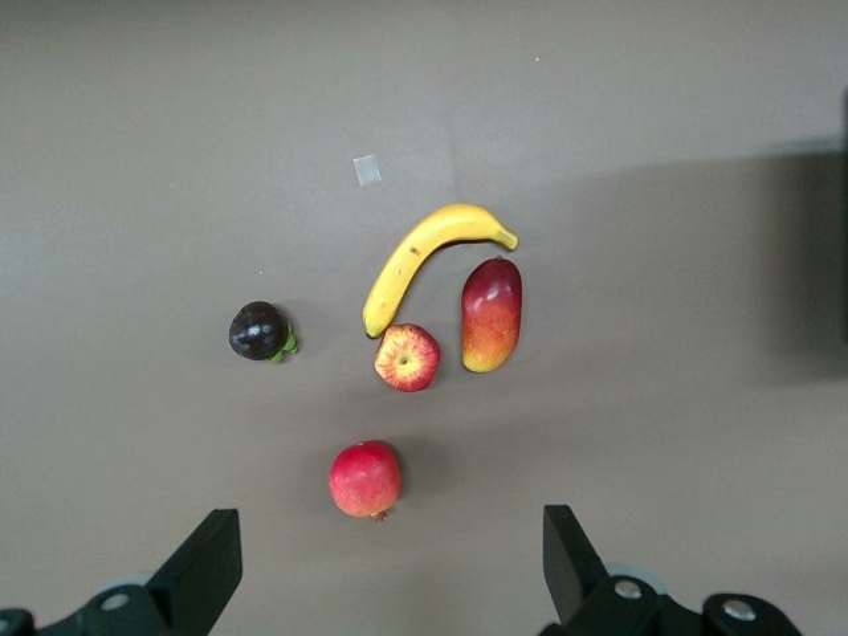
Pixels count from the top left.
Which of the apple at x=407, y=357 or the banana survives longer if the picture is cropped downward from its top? the apple
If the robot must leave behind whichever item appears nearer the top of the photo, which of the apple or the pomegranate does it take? the pomegranate
